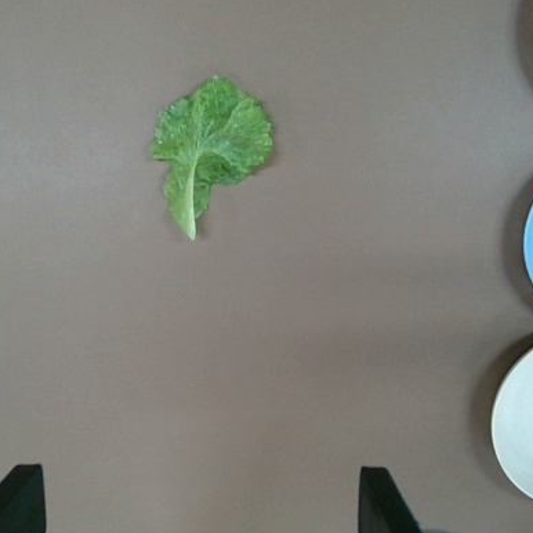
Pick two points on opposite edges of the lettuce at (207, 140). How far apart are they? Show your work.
Actual size ≈ 13.8 cm
Edge pixels: (163, 190), (248, 95)
Apparent size = √((248 - 163)² + (190 - 95)²) = 127 px
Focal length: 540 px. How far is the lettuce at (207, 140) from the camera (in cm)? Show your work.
Distance from the camera = focal length × actual size / apparent size = 540 × 13.8 / 127 = 58.7 cm
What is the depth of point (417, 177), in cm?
59.7
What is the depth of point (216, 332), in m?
0.633
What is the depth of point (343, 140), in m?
0.592
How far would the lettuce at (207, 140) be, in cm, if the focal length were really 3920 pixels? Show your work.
Distance from the camera = focal length × actual size / apparent size = 3920 × 13.8 / 127 = 426.0 cm
